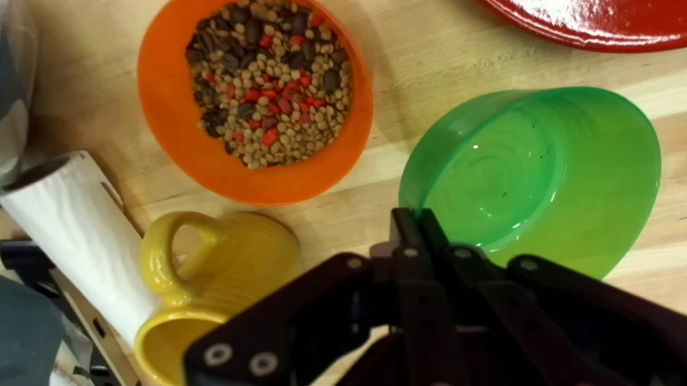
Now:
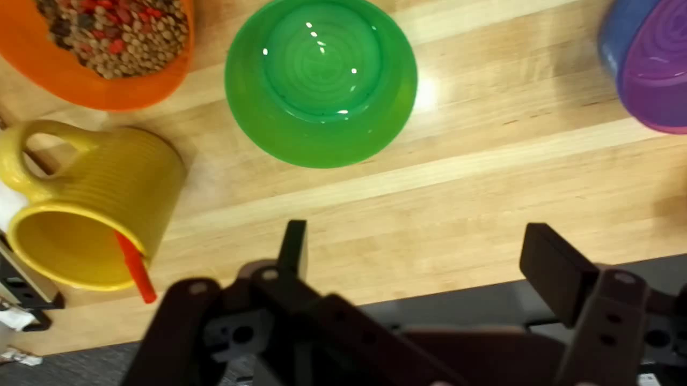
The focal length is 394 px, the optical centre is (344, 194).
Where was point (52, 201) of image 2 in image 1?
[188, 307]
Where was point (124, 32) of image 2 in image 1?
[280, 122]
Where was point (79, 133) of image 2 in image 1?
[212, 224]
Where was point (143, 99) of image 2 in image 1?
[292, 191]
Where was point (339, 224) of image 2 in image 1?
hidden
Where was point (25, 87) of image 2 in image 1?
[156, 172]
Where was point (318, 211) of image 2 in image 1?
hidden
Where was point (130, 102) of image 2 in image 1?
[277, 194]
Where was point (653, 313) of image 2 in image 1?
on the gripper
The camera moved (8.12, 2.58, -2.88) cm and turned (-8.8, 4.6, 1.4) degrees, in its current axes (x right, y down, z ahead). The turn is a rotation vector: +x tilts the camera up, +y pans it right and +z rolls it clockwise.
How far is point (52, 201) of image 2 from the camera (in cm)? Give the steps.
Match in image 1: (188, 307)
Lens distortion: small
With the camera's turn undone = (188, 307) rotated by (8.8, -4.6, -1.4) degrees = (158, 251)
Disparity in x = 158 − 52 = 106 px
Pixels from centre = 158 − 344 = -186 px
Depth = (focal length × move right − pixels from centre × move ahead) ÷ disparity = (394 × 8.12 − (-186) × (-2.88)) ÷ 106 = (3199.28 − 535.68) ÷ 106 = 2663.6 ÷ 106 = 25.1 cm
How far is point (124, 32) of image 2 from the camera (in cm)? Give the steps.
Match in image 1: (280, 122)
Lens distortion: small
With the camera's turn undone = (280, 122) rotated by (8.8, -4.6, -1.4) degrees = (241, 57)
Disparity in x = 241 − 124 = 117 px
Pixels from centre = 241 − 344 = -103 px
Depth = (focal length × move right − pixels from centre × move ahead) ÷ disparity = (394 × 8.12 − (-103) × (-2.88)) ÷ 117 = (3199.28 − 296.64) ÷ 117 = 2902.64 ÷ 117 = 24.8 cm
